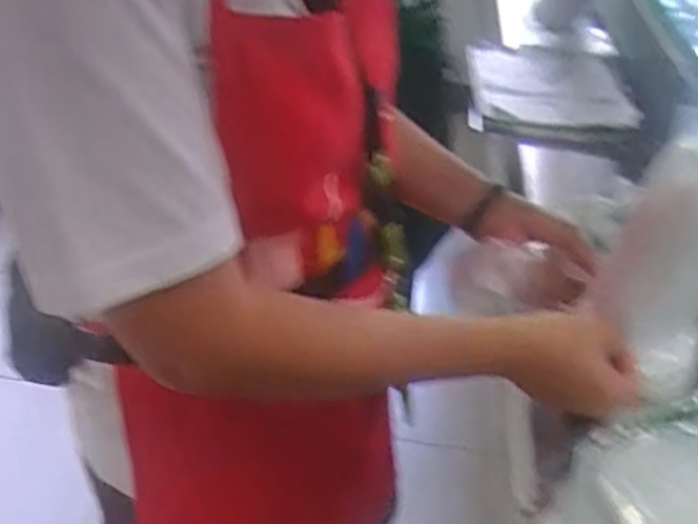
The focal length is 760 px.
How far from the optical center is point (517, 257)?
0.68 meters

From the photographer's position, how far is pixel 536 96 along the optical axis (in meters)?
1.13

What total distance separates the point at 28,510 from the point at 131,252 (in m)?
1.35

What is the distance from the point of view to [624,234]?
0.59 metres

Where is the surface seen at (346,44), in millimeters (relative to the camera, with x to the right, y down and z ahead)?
(-2, -135, 473)

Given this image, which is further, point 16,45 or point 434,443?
point 434,443

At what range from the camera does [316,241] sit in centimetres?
50.5

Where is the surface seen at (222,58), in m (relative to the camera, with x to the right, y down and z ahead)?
(-0.070, -0.112, 0.417)

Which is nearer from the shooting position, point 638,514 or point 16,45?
point 16,45

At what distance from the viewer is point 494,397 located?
158.9 centimetres

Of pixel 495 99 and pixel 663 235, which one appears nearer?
pixel 663 235

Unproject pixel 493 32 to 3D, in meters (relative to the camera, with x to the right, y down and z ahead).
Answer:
(0.261, -0.414, 1.366)

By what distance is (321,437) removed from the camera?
1.788 feet

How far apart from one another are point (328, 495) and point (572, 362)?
0.23 metres

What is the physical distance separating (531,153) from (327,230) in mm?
534

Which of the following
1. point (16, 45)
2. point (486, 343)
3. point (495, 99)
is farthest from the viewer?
point (495, 99)

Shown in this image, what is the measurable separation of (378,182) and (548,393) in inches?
8.00

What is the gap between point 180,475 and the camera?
53.7 centimetres

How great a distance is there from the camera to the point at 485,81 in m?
1.20

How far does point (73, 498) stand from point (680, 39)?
1.37 meters

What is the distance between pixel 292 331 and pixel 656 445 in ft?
0.94

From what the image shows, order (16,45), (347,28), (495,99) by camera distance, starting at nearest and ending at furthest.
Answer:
(16,45), (347,28), (495,99)

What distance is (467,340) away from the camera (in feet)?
1.69
